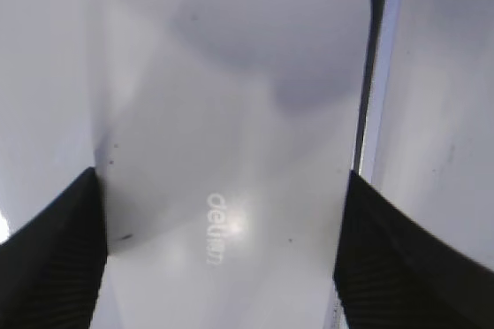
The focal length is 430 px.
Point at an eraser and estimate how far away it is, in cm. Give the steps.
Location: (225, 128)
Edges: (94, 134), (355, 134)
Span in pixels = 355 - 94 = 261 px
True span ~ 6.0 cm
Depth = focal length * true span / span in pixels = 430 * 6.0 / 261 = 9.9 cm
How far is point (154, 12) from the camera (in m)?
0.09
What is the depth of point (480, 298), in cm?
6.3
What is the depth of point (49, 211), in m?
0.09
